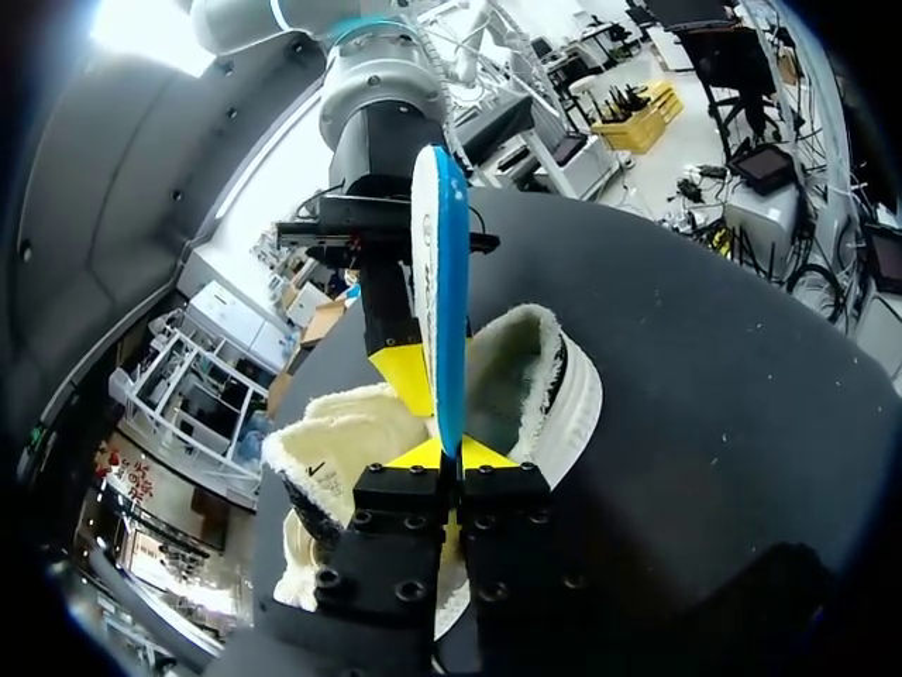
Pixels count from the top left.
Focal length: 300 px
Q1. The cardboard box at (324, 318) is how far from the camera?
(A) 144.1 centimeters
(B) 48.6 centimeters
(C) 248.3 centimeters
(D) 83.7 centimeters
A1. A

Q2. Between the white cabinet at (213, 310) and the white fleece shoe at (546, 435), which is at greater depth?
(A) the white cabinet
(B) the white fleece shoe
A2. A

